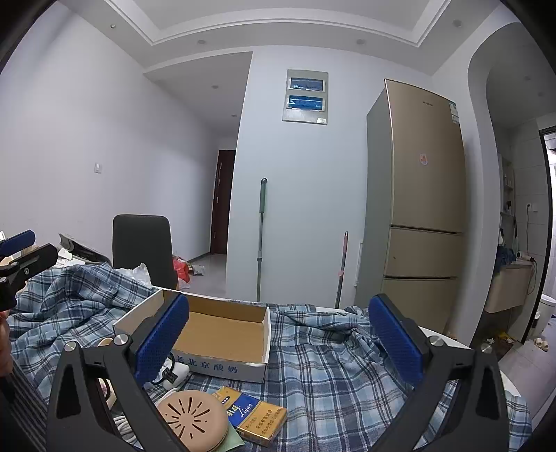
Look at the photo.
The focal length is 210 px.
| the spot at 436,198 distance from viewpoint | 0.9 meters. |
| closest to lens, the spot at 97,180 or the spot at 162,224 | The spot at 162,224. |
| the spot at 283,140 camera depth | 1.4 meters. |
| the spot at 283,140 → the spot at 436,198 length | 1.1 meters. |
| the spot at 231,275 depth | 1.5 meters. |
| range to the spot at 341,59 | 1.3 meters. |
